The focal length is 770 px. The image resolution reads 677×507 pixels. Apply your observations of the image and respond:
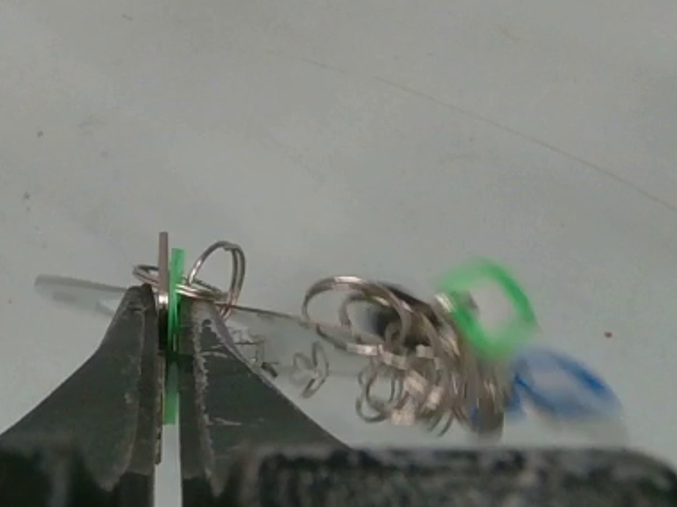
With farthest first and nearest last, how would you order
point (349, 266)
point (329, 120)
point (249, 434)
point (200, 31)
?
point (200, 31)
point (329, 120)
point (349, 266)
point (249, 434)

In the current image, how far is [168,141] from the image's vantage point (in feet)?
1.545

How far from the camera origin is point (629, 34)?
0.453 meters

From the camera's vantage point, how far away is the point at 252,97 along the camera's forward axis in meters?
0.475

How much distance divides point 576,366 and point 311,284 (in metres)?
0.132

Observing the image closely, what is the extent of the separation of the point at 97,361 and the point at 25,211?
405 millimetres

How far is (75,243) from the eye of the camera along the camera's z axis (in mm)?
452

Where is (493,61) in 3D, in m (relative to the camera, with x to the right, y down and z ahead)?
(0.086, -0.110, 0.459)

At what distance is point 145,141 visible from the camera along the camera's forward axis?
474mm

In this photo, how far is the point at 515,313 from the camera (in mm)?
402

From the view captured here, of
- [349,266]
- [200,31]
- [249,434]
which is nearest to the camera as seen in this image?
[249,434]

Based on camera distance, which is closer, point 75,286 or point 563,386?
point 563,386

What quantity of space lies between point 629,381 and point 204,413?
333 mm

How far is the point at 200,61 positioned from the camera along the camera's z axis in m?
0.492

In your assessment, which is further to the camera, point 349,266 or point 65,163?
point 65,163

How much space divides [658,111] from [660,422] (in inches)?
6.31

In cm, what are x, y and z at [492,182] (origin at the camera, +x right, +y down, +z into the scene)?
(7.8, -3.8, 43.0)

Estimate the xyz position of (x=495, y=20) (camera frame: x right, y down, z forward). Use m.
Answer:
(0.089, -0.137, 0.470)

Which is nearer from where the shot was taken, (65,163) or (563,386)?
(563,386)

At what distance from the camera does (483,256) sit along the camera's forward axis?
1.362 ft

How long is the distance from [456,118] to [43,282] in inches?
10.23

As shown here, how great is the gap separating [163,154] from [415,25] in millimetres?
172

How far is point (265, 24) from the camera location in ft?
1.627
